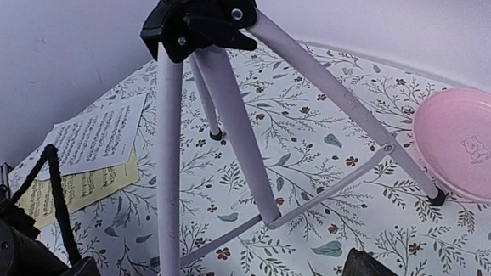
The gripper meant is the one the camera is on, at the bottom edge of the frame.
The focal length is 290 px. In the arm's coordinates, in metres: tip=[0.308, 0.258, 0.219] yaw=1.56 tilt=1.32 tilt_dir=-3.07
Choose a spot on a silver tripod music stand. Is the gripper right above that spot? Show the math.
Silver tripod music stand: at (217, 89)
Spot straight below the gripper: below the image
Gap right in the image ≈ 0.001 m
Gap up in the image ≈ 0.107 m
Image right, in the arm's axes = (cos(yaw), sin(yaw)) = (cos(1.56), sin(1.56)) = (0.011, 1.000)
Image up, in the arm's axes = (-sin(yaw), cos(yaw)) = (-1.000, 0.011)
Move = gap right * image right + gap up * image up = 0.001 * (0.011, 1.000) + 0.107 * (-1.000, 0.011) = (-0.107, 0.002) m
New position = tip + move = (0.308, 0.258) + (-0.107, 0.002) = (0.201, 0.260) m
Length of the move = sqrt((-0.107)^2 + 0.002^2) = 0.107 m
Lined up (within 0.02 m)? 0.107 >= 0.02, so no
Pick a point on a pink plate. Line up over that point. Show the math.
Pink plate: at (452, 120)
Spot straight below the gripper: below the image
Gap right in the image ≈ 0.286 m
Gap up in the image ≈ 0.212 m
Image right, in the arm's axes = (cos(yaw), sin(yaw)) = (cos(1.56), sin(1.56)) = (0.011, 1.000)
Image up, in the arm's axes = (-sin(yaw), cos(yaw)) = (-1.000, 0.011)
Move = gap right * image right + gap up * image up = 0.286 * (0.011, 1.000) + 0.212 * (-1.000, 0.011) = (-0.209, 0.288) m
New position = tip + move = (0.308, 0.258) + (-0.209, 0.288) = (0.099, 0.546) m
Length of the move = sqrt((-0.209)^2 + 0.288^2) = 0.356 m
Lined up before moving (within 0.02 m)? 0.356 >= 0.02, so no
